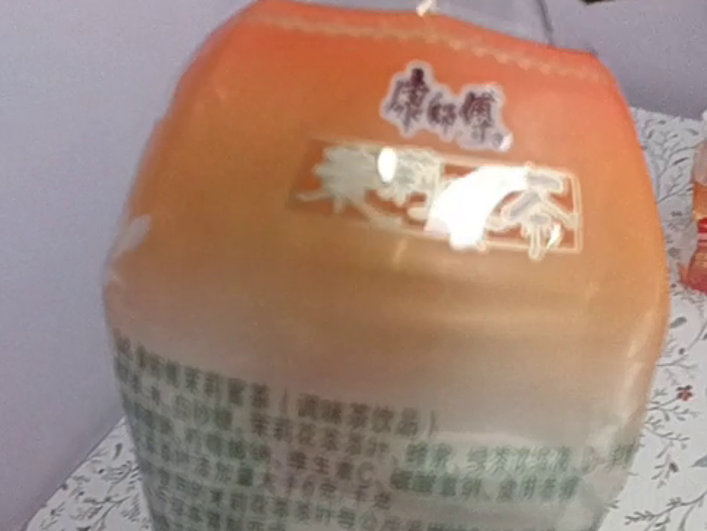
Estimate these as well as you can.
- From the camera, how far is the point at (697, 0) (cm)?
= 56.9
- At what distance from the camera does the point at (706, 522) appear (cm)?
= 31.5
- From where this photo was taken, how far away is the point at (90, 118) (cm)?
= 52.4
- Now determine: the point at (621, 74) or the point at (84, 509), which is farther from the camera?
= point at (621, 74)
- Give the 3D distance separating the point at (706, 522) and the point at (84, 509). Measure in cm.
= 70.2
